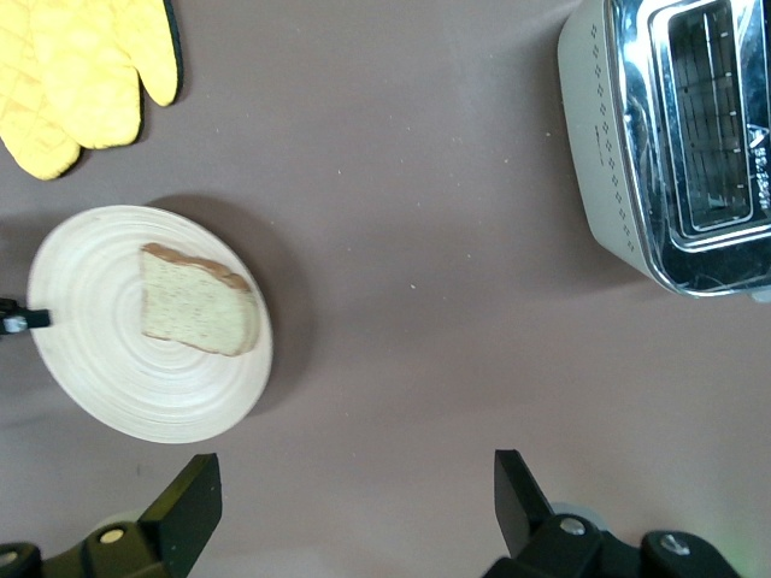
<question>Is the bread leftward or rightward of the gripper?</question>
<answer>left</answer>
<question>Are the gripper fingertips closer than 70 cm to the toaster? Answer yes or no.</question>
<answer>yes</answer>
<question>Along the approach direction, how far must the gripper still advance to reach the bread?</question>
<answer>roughly 39.6 cm</answer>
